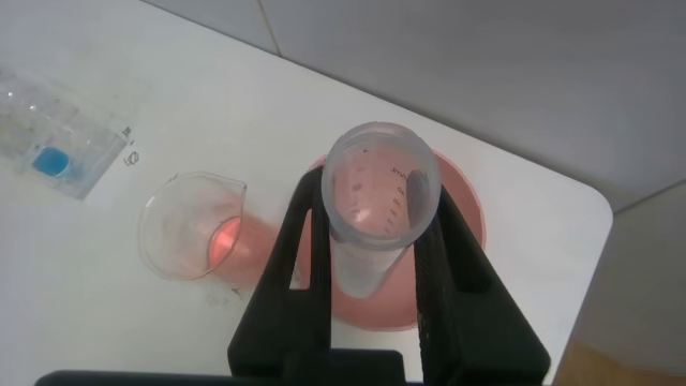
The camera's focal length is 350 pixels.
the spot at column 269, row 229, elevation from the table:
0.0in
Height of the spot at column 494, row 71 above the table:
3.7in
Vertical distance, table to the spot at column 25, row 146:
1.3in
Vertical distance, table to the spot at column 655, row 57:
5.7in
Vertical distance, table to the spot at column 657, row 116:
4.1in
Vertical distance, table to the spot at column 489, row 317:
9.8in
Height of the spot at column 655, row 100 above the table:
4.6in
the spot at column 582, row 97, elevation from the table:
3.9in
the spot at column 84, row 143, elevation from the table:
1.0in
